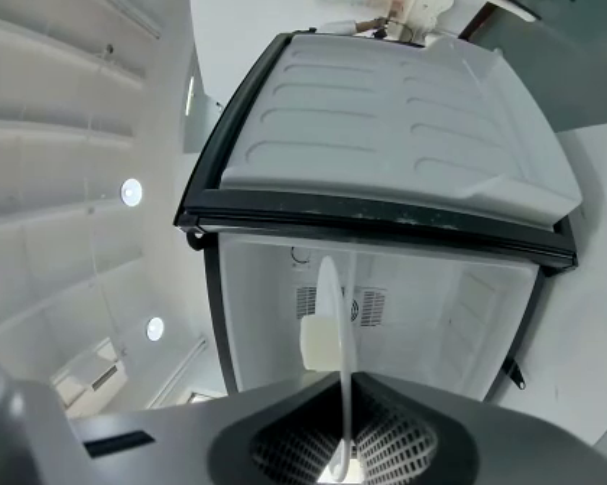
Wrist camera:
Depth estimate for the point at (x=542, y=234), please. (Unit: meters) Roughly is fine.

0.15 meters.

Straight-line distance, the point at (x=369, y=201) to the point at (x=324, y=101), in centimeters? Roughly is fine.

15 centimeters.

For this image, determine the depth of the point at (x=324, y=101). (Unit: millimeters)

244 millimeters.

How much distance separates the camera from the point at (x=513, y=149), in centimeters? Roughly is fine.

19 centimeters.

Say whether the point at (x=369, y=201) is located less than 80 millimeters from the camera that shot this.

Nope.

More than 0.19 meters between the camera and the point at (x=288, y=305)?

Yep.

